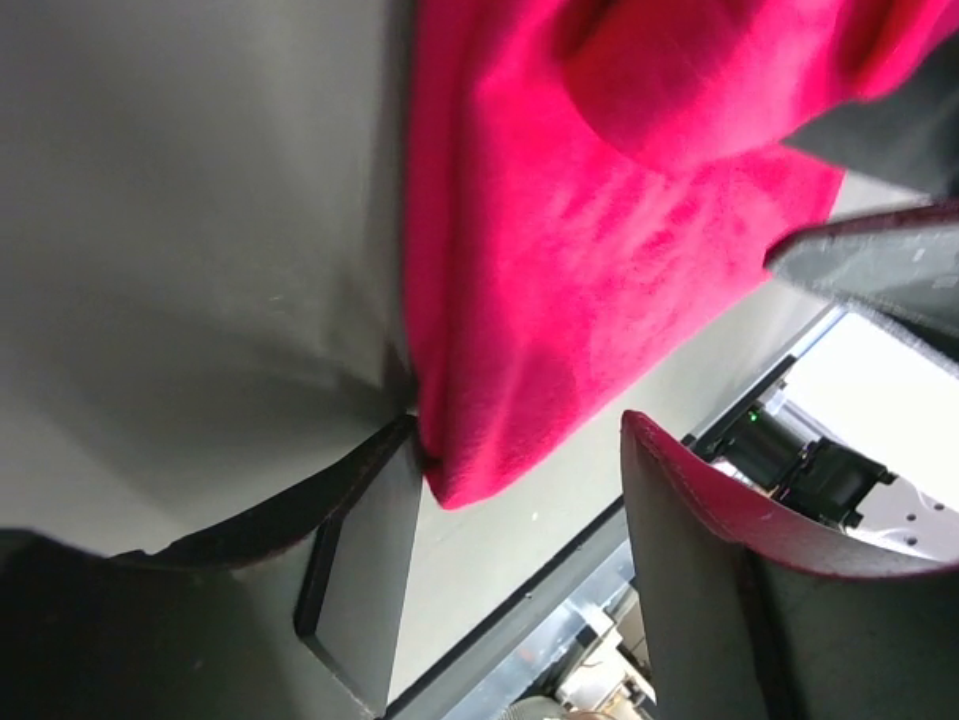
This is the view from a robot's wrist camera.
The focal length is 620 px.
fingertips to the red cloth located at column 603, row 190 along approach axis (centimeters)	2.1
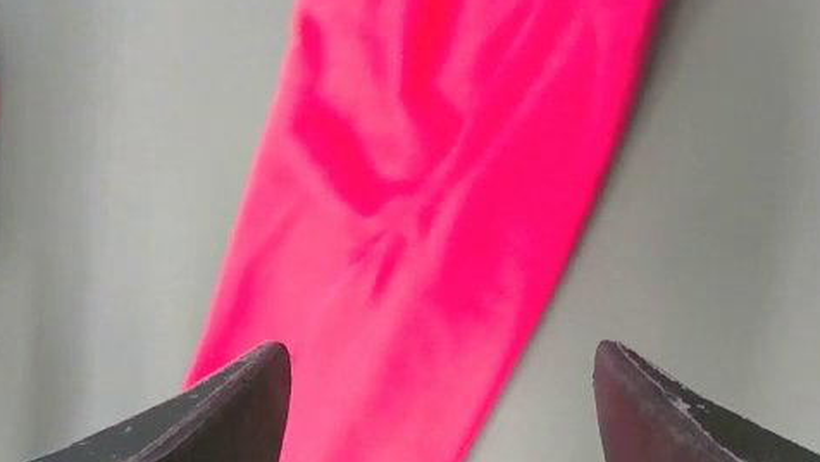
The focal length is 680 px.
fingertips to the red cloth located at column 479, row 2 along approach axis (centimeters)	20.5
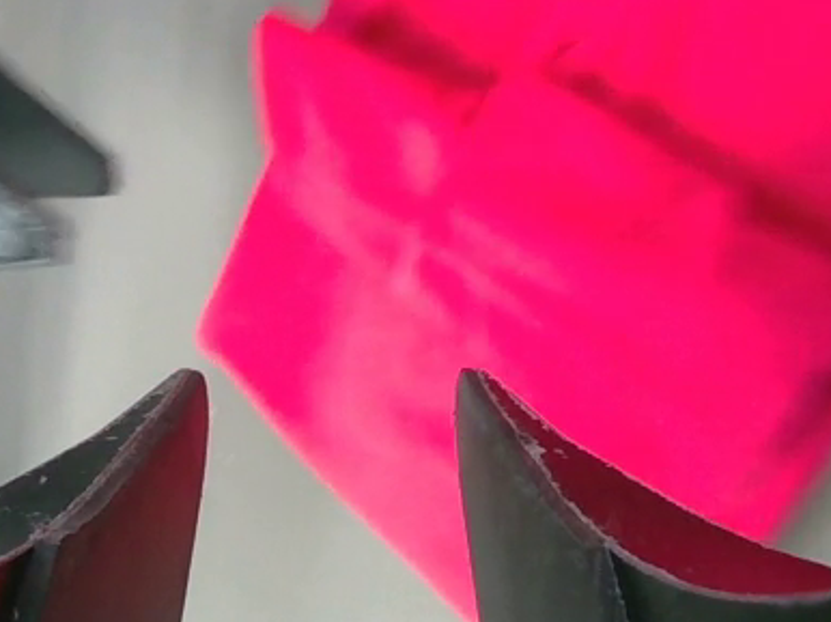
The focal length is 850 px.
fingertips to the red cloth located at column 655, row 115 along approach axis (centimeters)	8.1
